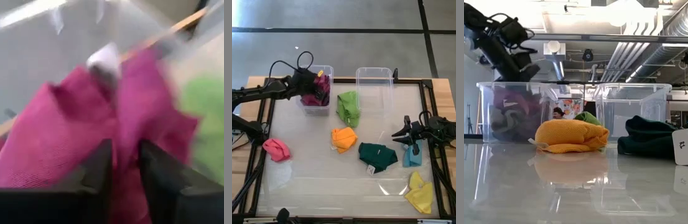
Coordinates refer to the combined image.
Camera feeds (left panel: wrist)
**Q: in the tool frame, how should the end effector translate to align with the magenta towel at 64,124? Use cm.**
3.3 cm left / 1.5 cm up

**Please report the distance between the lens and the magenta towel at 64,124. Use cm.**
10.3 cm

